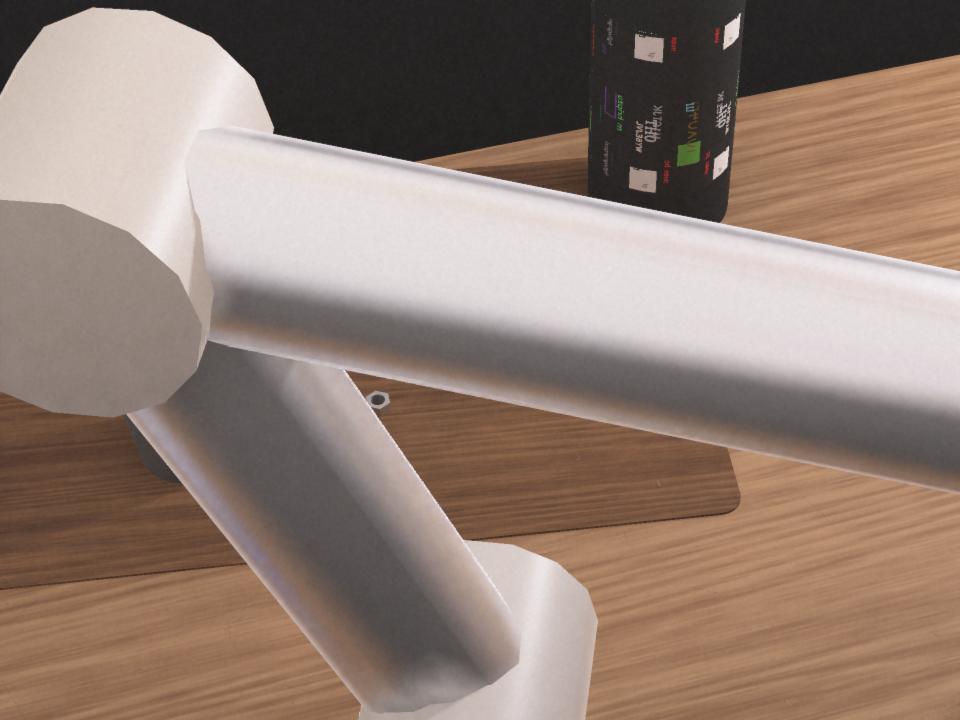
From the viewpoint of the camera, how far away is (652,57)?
1.09 meters

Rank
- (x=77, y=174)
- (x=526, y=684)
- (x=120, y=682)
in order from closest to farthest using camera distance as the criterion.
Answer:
1. (x=77, y=174)
2. (x=526, y=684)
3. (x=120, y=682)

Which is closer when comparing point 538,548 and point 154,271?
point 154,271

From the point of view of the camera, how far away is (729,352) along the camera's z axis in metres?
0.56

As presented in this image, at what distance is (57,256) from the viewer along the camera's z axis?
55.2cm

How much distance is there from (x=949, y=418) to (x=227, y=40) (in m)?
1.00

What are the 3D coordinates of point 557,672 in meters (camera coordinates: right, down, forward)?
(0.029, 0.118, 0.733)

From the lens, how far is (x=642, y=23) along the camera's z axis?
107.5cm

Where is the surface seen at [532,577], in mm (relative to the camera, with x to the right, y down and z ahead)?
(20, 84, 752)

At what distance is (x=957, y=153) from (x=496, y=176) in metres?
0.30

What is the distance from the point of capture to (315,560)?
656 mm

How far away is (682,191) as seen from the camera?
3.792 feet

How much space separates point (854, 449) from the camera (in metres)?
0.58

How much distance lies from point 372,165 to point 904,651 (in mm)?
497

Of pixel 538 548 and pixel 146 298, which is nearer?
pixel 146 298

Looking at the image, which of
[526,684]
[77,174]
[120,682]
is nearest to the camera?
[77,174]

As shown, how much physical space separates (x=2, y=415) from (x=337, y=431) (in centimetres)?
50.4

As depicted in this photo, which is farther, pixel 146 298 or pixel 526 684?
pixel 526 684

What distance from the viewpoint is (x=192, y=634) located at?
982 mm

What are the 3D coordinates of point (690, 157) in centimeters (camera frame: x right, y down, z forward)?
(12.4, -11.9, 113.9)

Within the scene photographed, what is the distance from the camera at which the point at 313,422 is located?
0.63m

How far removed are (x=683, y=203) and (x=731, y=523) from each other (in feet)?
0.74

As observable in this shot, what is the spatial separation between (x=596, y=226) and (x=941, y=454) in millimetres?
122
